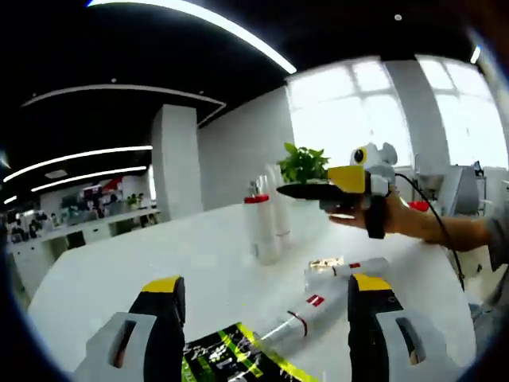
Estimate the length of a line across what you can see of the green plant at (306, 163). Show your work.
Actual size: about 25.7 cm
Edge pixels: (281, 161), (323, 166)
Size in the image = sqrt((323 - 281)^2 + (166 - 161)^2) = 42 px
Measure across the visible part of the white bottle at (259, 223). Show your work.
Actual size: about 4.9 cm
Edge pixels: (246, 226), (273, 221)
Size in the image = sqrt((273 - 246)^2 + (226 - 221)^2) = 27 px
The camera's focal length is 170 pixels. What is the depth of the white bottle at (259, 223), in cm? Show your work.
Distance from the camera = focal length * actual size / size in the image = 170 * 4.9 / 27 = 30.9 cm
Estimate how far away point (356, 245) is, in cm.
31.3
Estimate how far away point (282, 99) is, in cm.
241.7
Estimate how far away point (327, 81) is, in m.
1.962
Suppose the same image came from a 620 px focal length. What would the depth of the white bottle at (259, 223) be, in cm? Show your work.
Distance from the camera = focal length * actual size / size in the image = 620 * 4.9 / 27 = 112.5 cm
